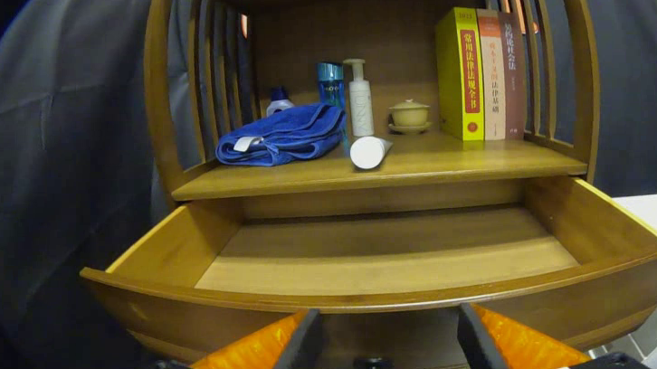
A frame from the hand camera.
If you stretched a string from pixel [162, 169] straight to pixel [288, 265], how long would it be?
I'd say 23.6 cm.
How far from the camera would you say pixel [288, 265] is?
Around 40.2 cm.
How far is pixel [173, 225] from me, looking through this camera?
Roughly 34.4 cm from the viewpoint.
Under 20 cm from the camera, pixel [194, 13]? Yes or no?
no
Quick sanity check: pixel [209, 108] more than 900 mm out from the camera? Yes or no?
no
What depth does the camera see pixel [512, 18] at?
Pixel [512, 18] sits about 36.1 cm away.
